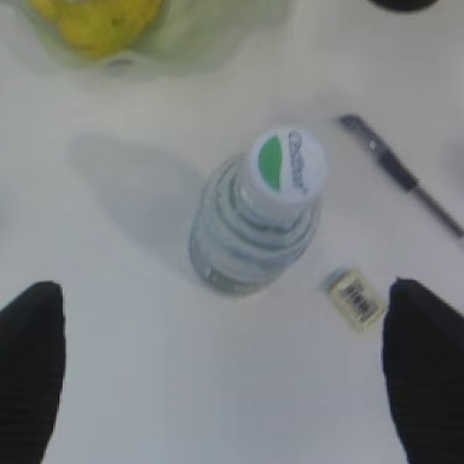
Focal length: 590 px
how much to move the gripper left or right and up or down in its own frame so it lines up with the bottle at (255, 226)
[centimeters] Shift 1.4 cm right and 4.0 cm down.
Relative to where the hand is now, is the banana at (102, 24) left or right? Should be left.
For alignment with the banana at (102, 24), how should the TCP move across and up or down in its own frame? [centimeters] Shift 7.1 cm left and 2.5 cm up.
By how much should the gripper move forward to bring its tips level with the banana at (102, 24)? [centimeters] Close to 26.2 cm.
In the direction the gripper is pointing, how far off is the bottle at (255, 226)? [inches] That'd be 4.9 in.
